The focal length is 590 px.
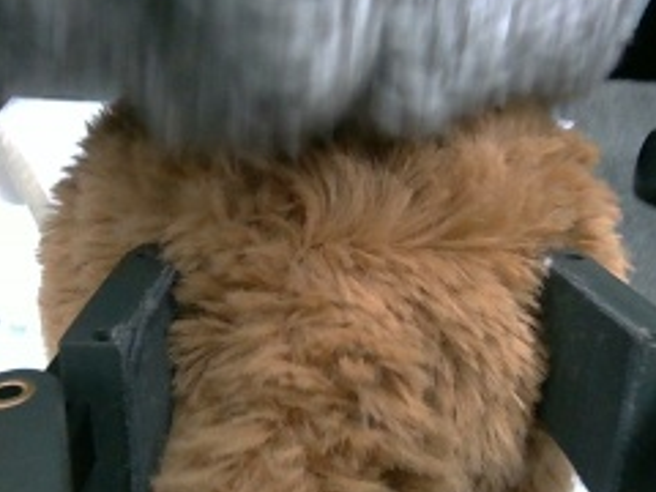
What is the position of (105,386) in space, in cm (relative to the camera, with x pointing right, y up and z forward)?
(-2.6, -1.7, 6.9)

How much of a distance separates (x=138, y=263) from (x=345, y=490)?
4.3 cm

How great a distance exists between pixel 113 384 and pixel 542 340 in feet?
0.197

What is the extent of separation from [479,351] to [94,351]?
0.050 m

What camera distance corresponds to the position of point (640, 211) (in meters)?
1.291

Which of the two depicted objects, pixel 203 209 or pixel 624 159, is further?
pixel 624 159

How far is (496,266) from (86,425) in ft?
0.192

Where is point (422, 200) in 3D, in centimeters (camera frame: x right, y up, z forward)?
(1.3, 0.6, 8.5)

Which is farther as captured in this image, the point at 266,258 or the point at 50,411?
the point at 266,258

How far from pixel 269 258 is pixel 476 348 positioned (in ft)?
0.102

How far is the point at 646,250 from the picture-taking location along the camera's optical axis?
121.9 centimetres

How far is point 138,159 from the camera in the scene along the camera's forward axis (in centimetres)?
8.9

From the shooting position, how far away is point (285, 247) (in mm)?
82

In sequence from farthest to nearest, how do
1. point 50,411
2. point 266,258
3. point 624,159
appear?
1. point 624,159
2. point 266,258
3. point 50,411

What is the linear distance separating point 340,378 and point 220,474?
2.0 centimetres

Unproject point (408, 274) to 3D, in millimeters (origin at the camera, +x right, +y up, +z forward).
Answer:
(11, -4, 82)

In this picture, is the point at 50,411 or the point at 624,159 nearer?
the point at 50,411

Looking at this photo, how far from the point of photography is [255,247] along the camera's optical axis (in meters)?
0.083

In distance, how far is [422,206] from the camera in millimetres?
84

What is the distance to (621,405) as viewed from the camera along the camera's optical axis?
0.243ft

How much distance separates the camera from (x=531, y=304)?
0.290 feet

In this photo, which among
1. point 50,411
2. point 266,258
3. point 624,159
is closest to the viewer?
point 50,411

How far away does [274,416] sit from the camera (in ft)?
0.254
